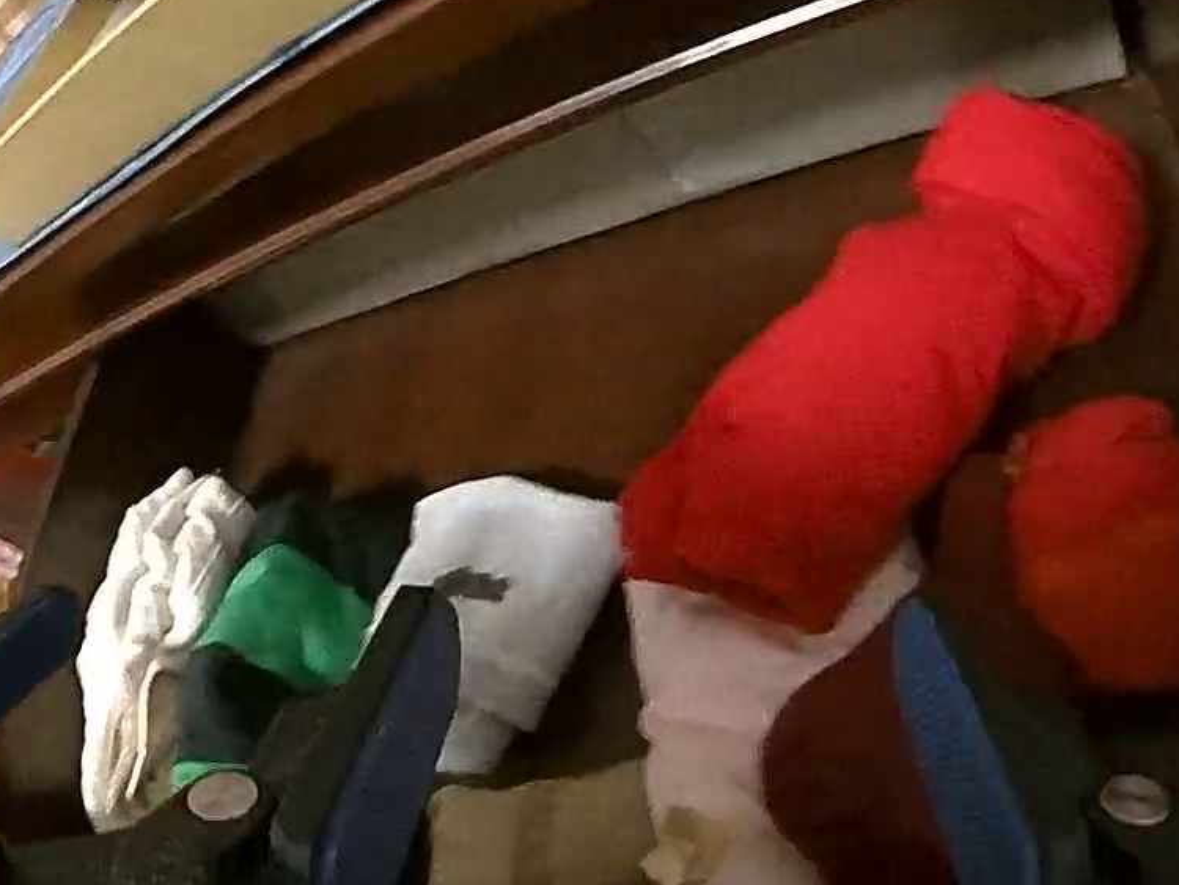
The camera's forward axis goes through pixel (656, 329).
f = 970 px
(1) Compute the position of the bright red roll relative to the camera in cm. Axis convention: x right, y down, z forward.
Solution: (4.6, 0.0, 20.9)
